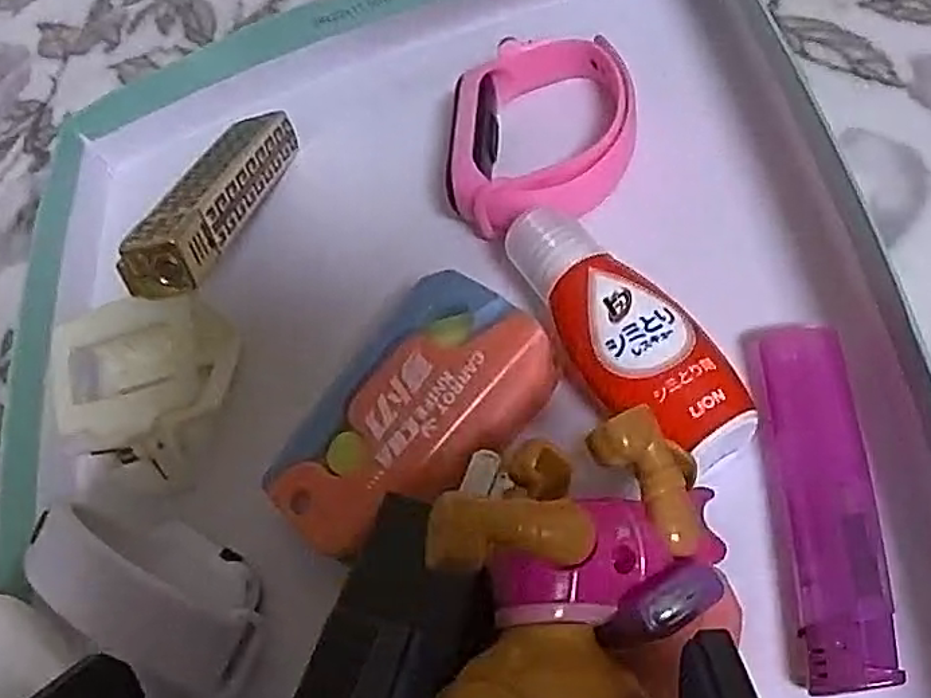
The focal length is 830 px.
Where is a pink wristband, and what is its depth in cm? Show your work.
Pixel: (489, 203)
Edges: (450, 140), (634, 135)
Size in the image = sqrt((634 - 450)**2 + (140 - 135)**2) = 184 px
Real size ~ 4.7 cm
Distance = focal length * real size / size in the image = 830 * 4.7 / 184 = 21.2 cm
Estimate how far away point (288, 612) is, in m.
0.192
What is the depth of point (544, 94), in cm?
23.0
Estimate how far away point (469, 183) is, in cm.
20.0
